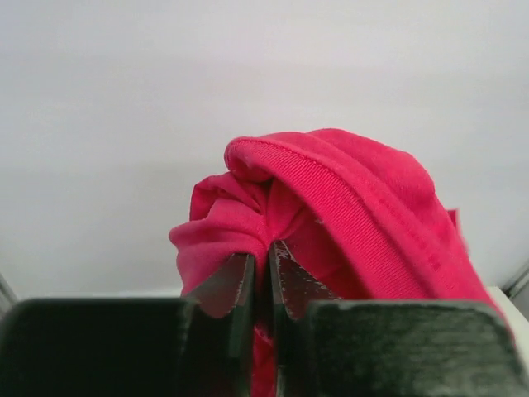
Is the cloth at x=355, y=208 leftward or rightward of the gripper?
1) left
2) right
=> 2
